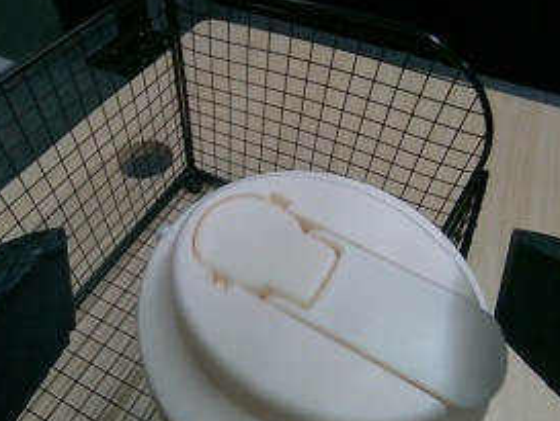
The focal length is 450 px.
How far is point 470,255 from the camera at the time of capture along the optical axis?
13.44 inches

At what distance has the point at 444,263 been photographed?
108mm

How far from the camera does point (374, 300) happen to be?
0.098 m

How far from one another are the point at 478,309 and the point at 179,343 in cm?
6.3

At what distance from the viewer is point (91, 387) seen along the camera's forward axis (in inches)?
10.25

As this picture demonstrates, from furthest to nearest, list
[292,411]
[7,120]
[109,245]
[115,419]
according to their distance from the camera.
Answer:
[7,120] > [109,245] > [115,419] > [292,411]

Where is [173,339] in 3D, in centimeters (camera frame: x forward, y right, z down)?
(9.6, -2.4, 2.8)

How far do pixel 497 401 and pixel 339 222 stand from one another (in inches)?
8.93

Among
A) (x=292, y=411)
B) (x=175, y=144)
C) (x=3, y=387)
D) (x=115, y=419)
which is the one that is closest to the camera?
(x=3, y=387)

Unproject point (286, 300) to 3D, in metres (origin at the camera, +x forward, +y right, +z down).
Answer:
(0.095, 0.001, 0.019)

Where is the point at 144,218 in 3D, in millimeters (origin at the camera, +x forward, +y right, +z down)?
(341, -106, 6)

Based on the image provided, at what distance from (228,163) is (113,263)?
136 mm

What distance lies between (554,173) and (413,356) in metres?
0.381

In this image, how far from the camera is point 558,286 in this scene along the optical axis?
0.265 feet

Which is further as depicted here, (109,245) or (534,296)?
(109,245)

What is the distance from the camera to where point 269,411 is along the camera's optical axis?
0.084 m

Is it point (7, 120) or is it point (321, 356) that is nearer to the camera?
point (321, 356)

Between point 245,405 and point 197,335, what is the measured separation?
0.054 feet

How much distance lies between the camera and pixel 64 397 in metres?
0.255

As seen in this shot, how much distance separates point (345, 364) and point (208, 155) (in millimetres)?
331

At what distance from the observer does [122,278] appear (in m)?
0.311

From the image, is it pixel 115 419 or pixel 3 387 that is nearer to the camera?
pixel 3 387

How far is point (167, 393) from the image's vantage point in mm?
91
